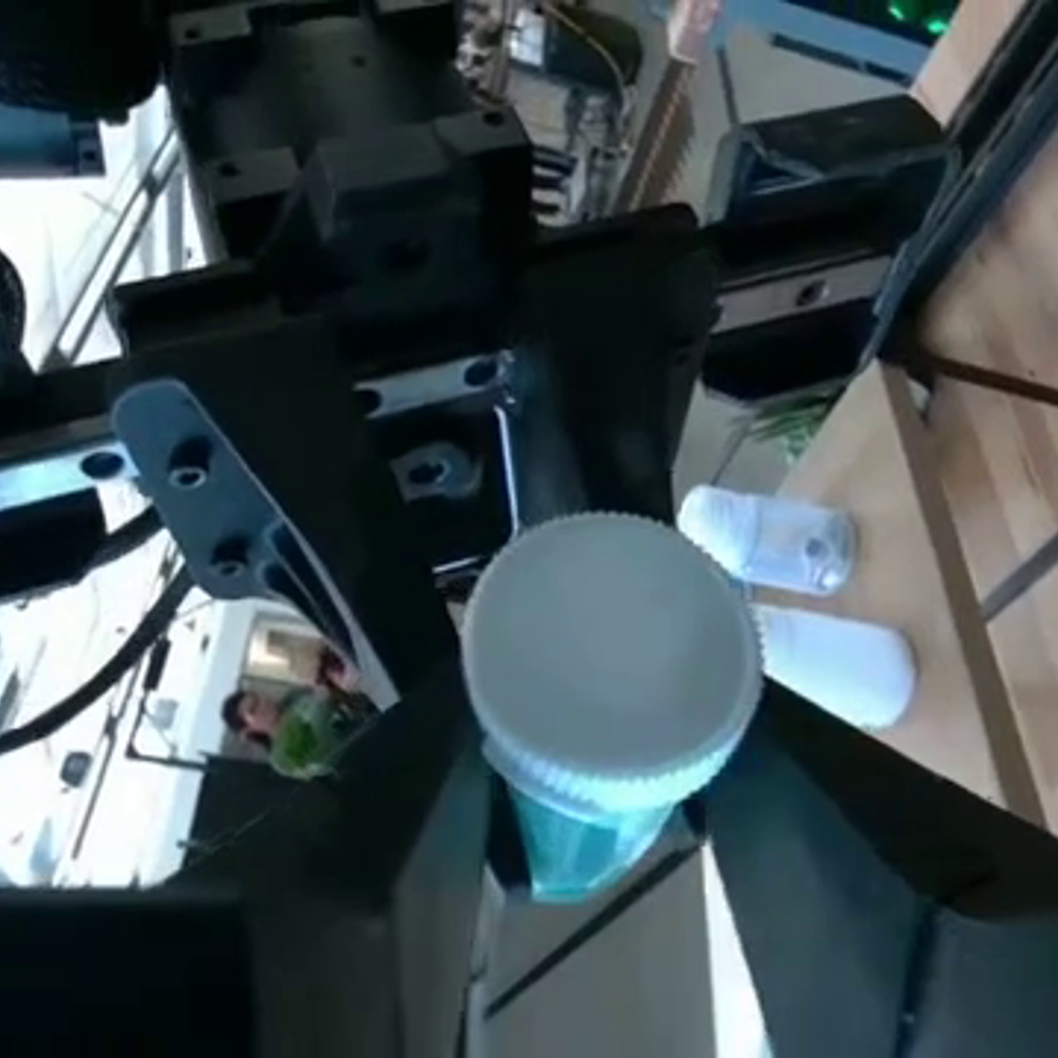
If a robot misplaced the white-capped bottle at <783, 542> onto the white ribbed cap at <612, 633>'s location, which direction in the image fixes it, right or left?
right

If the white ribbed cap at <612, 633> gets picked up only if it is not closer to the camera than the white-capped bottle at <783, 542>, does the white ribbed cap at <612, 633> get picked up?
no

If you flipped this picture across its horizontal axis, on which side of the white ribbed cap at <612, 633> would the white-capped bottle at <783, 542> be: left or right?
right

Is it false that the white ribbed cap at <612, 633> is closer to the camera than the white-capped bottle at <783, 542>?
no

